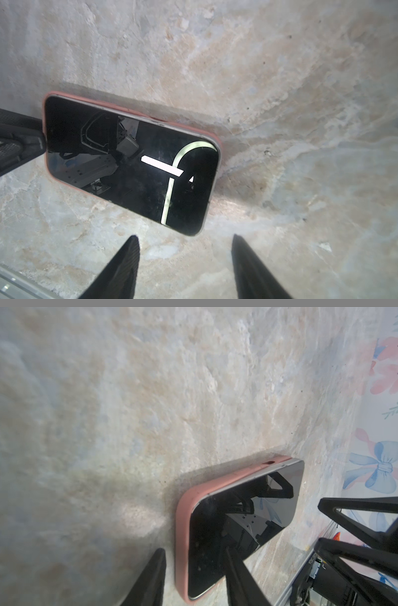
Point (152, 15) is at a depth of 11 centimeters.
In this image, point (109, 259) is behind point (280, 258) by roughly 3 centimeters.
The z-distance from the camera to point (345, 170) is 11 centimeters.
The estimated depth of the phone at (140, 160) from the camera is 12 centimeters.
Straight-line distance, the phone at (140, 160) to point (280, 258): 13 centimeters.
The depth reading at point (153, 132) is 12 centimeters.
